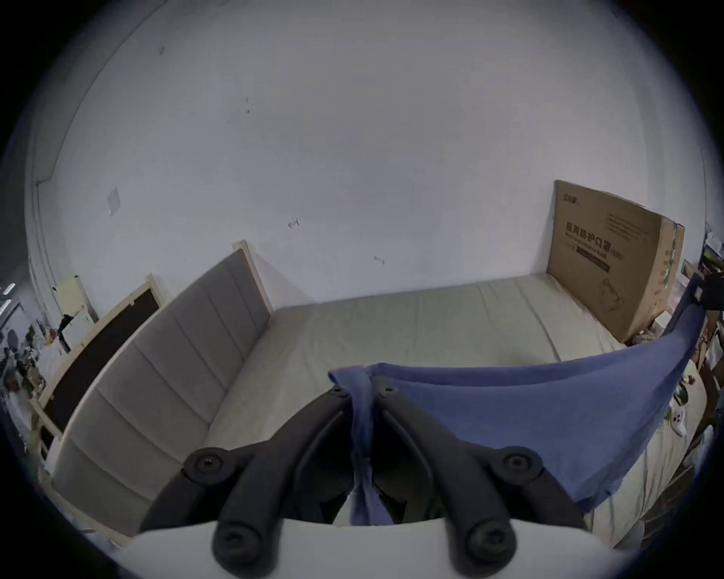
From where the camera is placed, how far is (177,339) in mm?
452

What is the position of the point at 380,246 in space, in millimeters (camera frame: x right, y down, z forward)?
(76, -185, 882)

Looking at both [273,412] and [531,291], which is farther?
[531,291]

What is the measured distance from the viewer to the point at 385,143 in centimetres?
67.8

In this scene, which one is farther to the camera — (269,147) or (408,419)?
(269,147)

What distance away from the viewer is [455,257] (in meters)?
0.887

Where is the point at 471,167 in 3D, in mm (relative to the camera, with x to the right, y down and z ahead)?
(436, -493, 696)

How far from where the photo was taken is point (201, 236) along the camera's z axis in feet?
2.849

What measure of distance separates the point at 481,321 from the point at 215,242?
1.222 meters

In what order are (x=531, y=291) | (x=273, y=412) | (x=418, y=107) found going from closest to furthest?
(x=273, y=412) → (x=418, y=107) → (x=531, y=291)

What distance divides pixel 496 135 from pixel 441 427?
1.018 m

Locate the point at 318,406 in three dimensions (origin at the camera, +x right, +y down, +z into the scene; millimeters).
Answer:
(-19, 49, 81)

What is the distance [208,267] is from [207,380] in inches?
26.46

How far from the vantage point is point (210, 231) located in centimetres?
85.7

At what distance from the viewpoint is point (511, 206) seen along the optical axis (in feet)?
2.475

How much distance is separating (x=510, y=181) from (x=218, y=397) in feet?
4.591

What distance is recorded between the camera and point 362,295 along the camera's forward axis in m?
1.000

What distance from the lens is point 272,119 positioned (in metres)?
0.621

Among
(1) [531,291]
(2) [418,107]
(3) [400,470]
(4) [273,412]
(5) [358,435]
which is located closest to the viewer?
(3) [400,470]

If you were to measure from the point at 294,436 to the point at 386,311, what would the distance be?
0.815 metres

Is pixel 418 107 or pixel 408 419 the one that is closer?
pixel 408 419

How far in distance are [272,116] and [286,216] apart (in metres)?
0.438

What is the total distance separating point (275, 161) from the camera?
713 mm
